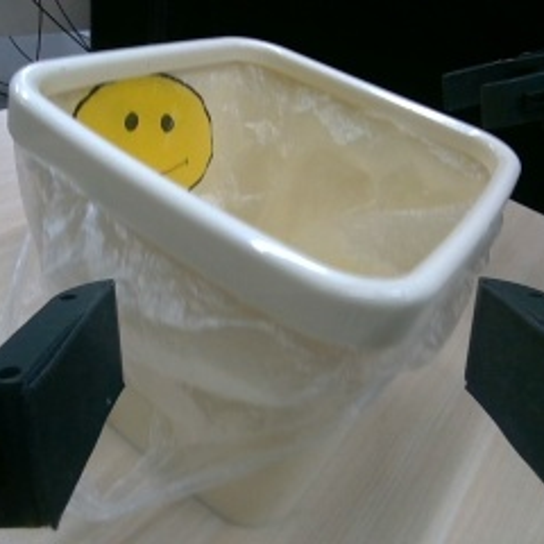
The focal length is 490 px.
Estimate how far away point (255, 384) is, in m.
0.154
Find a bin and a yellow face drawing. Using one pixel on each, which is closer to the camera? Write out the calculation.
Bin: at (293, 261), depth ~ 12.4 cm
Yellow face drawing: at (143, 112), depth ~ 22.0 cm
Compare the depths: 12.4 < 22.0
Closer: bin
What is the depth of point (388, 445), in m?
0.260
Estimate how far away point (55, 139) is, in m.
0.151
